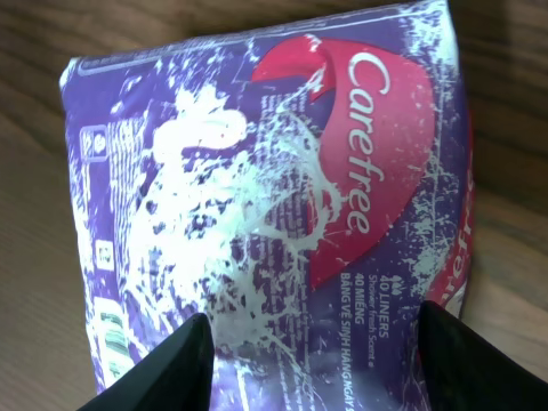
<question>Estimate the extra distance from the camera to the spot at pixel (x=10, y=273) compared with the spot at pixel (x=513, y=134).</question>
<answer>Approximately 9.3 cm</answer>
<question>Estimate the extra distance from the camera to the spot at pixel (x=98, y=276) compared with the spot at pixel (x=299, y=109).</question>
<answer>Approximately 3.2 cm</answer>
<question>Estimate the extra distance from the camera to the spot at pixel (x=136, y=203) compared with the spot at pixel (x=375, y=304).</question>
<answer>Approximately 2.1 cm</answer>
